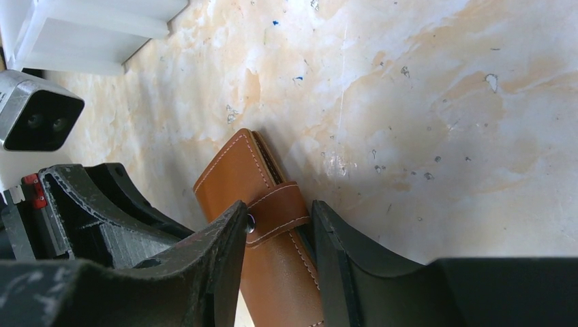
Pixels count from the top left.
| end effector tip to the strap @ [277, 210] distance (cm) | 0.6 |
